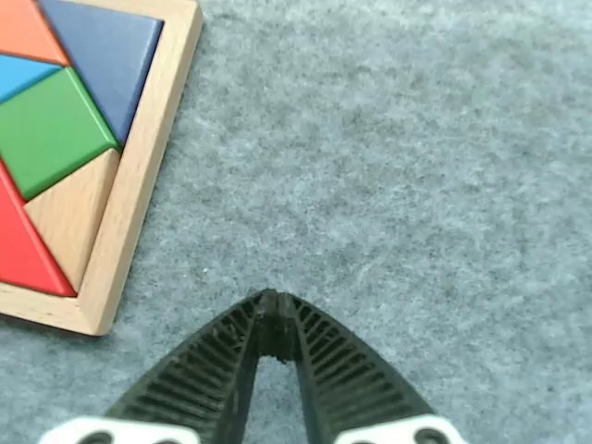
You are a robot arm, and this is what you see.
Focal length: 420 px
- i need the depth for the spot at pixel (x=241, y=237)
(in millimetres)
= 142
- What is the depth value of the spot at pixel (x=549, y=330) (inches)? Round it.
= 5
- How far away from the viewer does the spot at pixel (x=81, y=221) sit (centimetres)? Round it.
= 14
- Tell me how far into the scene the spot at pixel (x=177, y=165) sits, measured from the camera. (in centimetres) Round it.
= 15
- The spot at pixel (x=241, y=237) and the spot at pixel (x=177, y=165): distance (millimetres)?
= 35
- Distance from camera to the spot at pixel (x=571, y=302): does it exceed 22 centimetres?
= No.
